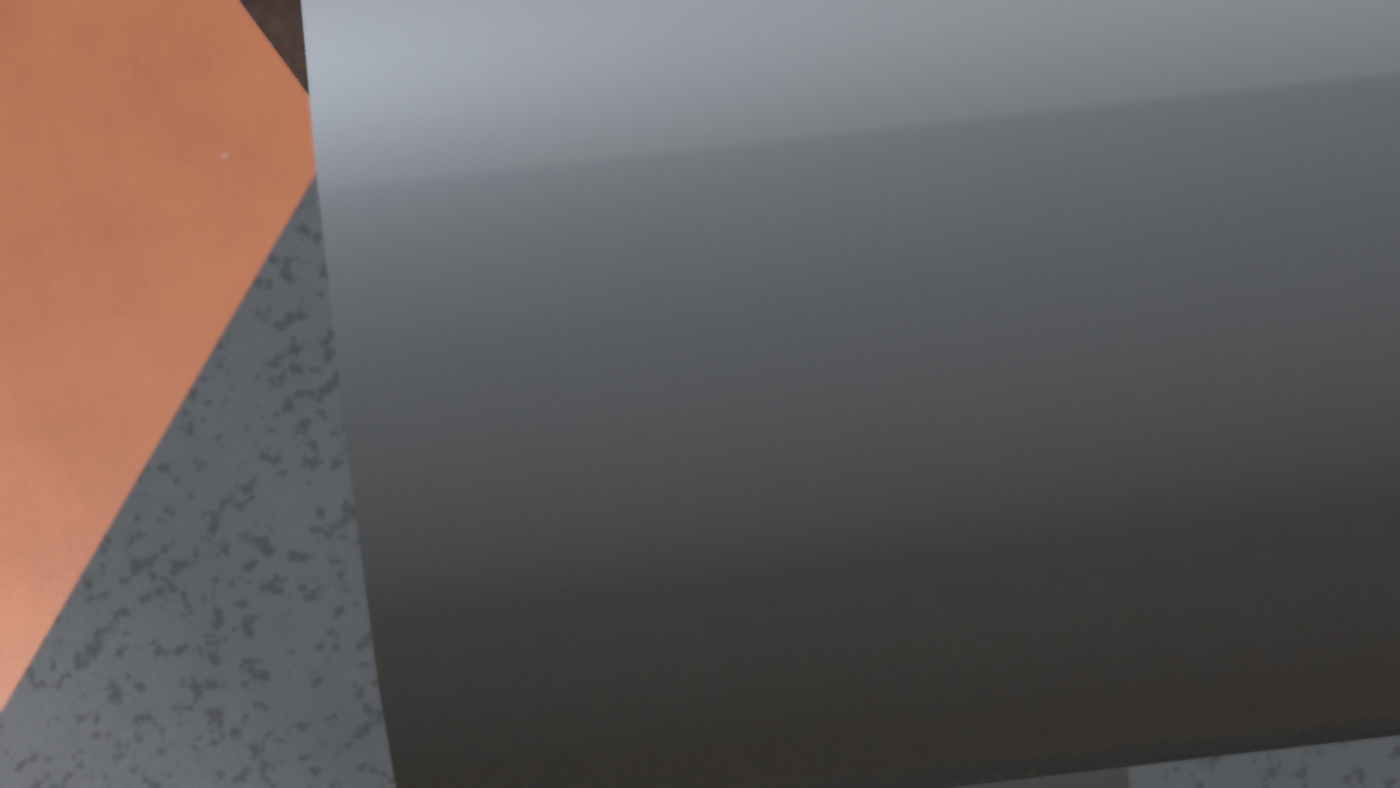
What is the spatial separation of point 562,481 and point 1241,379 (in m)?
0.057

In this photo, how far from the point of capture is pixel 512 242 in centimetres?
32.2

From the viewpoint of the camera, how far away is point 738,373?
32.3cm

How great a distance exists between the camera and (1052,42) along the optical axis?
0.327 m

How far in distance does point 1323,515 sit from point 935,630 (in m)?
0.034

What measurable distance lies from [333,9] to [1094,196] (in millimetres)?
65

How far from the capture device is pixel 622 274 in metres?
0.323

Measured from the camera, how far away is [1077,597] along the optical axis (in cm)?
33.4

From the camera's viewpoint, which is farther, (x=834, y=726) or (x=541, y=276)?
(x=834, y=726)

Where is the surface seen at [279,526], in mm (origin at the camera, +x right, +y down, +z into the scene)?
(-89, 28, 831)

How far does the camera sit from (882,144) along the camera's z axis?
1.062ft

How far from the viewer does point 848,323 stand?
324mm

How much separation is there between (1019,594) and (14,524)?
527mm

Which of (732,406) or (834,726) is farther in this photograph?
(834,726)

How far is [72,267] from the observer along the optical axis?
857 mm

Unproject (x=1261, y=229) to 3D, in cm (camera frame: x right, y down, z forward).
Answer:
(4.6, -1.4, 32.5)

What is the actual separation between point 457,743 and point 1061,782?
0.316 meters

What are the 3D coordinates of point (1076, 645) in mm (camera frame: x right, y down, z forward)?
(32, 22, 339)

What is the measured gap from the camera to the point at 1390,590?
338 millimetres

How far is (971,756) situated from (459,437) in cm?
6.0

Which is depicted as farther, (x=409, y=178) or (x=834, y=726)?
(x=834, y=726)
